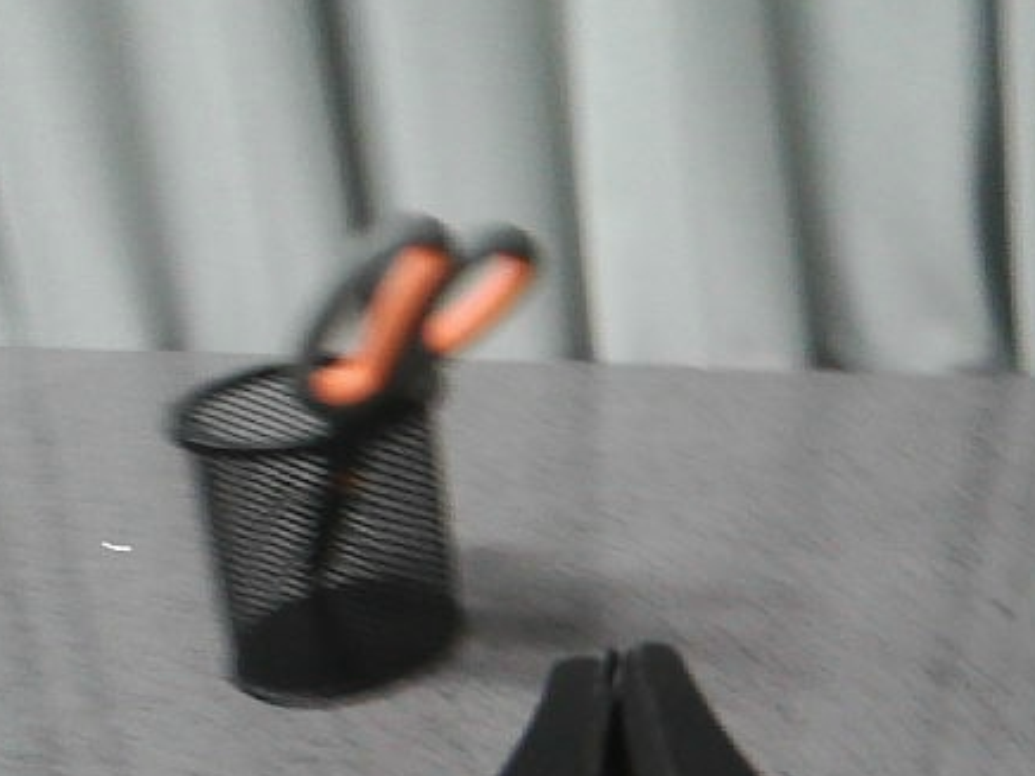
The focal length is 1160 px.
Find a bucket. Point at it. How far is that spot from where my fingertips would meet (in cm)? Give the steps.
Where the fingertips would meet: pixel (628, 737), depth ≈ 11.7 cm
Bucket: pixel (326, 542), depth ≈ 36.4 cm
Ahead = object depth − fingertip depth = 36.4 − 11.7 = 24.7 cm
Right of the fingertips ≈ -9.3 cm
Down from the fingertips ≈ 0.6 cm
Total distance = √(ahead² + right² + down²) = √(24.7² + (-9.3)² + 0.6²) = 26.4 cm
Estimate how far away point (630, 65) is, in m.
0.624
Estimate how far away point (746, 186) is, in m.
0.629
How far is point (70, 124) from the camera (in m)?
0.746
